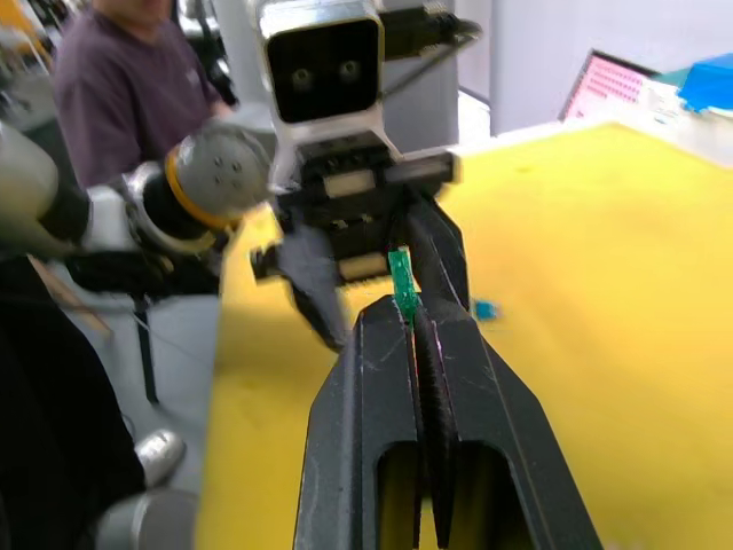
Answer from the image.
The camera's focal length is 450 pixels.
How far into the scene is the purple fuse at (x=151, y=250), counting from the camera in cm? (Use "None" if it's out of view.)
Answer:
None
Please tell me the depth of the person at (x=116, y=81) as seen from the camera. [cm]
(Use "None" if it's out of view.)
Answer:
86.1
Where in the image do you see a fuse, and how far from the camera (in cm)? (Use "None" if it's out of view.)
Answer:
(x=401, y=293), 8.9 centimetres
